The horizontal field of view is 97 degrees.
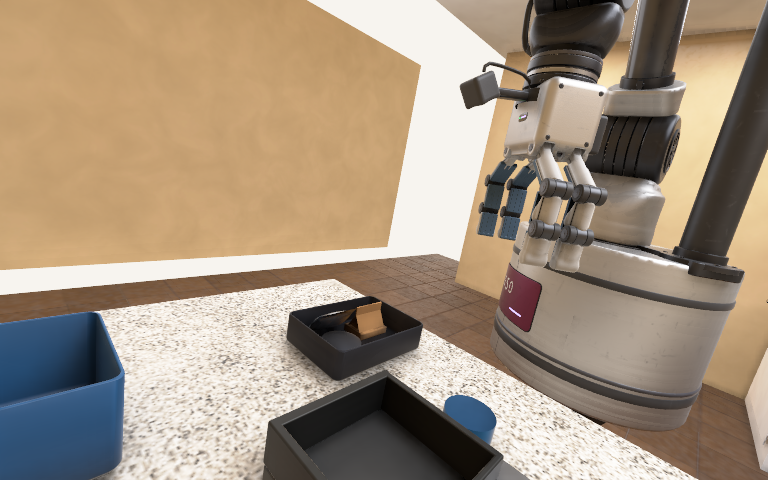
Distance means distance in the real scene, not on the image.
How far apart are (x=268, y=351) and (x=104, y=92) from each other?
10.301ft

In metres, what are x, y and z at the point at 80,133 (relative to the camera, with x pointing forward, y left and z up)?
(2.563, 2.262, 0.794)

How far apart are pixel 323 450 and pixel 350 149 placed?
14.188ft

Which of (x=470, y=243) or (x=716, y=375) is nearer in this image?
(x=716, y=375)

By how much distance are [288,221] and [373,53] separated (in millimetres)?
2327

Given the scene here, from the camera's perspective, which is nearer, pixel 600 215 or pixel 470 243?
pixel 600 215

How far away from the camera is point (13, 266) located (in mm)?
2497

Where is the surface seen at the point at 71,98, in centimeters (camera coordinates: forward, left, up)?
(248.0, 225.4, 102.0)

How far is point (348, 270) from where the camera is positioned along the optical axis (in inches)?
153.58

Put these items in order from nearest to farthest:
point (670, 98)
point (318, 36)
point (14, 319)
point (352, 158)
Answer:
point (670, 98) → point (14, 319) → point (318, 36) → point (352, 158)

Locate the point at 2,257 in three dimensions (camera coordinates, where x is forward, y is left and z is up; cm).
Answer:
(244.5, 271.3, -12.4)

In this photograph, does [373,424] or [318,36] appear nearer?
[373,424]

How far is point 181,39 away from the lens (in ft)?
9.340

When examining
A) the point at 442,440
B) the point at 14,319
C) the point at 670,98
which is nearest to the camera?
the point at 442,440

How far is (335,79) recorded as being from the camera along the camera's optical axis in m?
3.977

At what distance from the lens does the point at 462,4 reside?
2.871 m

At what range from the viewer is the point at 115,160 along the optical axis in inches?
108.28

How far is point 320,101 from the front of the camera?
3.914 m

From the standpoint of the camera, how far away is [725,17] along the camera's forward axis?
2.400m

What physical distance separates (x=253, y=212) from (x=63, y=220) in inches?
59.16

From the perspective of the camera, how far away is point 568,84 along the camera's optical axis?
288 mm

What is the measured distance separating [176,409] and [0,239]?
322.6 centimetres

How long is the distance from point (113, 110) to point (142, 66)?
16.37 inches
